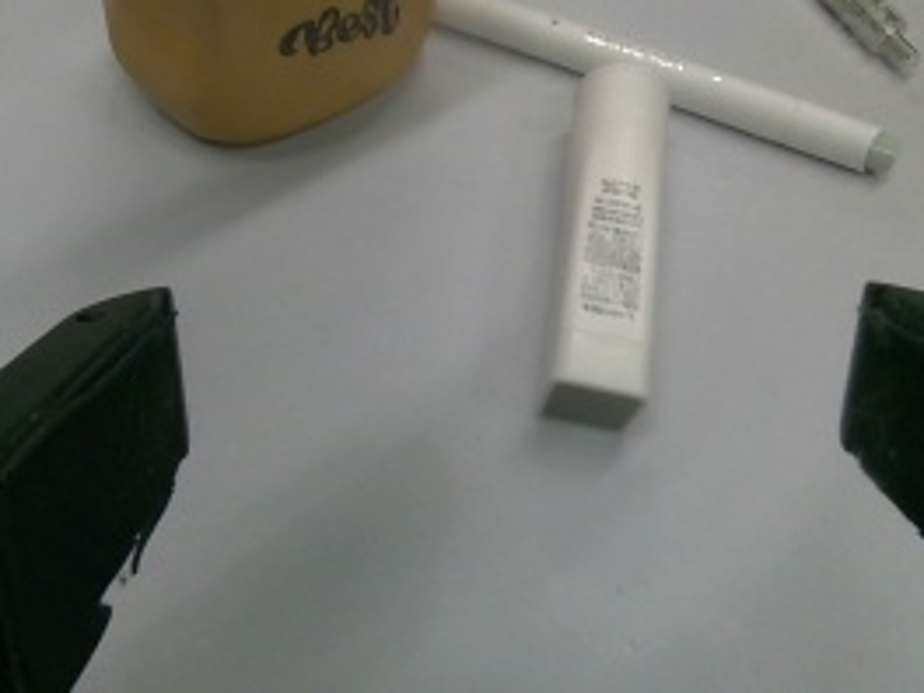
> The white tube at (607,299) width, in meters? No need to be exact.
0.02 m
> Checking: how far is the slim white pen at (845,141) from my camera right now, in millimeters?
201 mm
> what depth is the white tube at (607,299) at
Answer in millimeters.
155 mm
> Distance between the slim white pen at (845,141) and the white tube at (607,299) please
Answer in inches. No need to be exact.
4 in
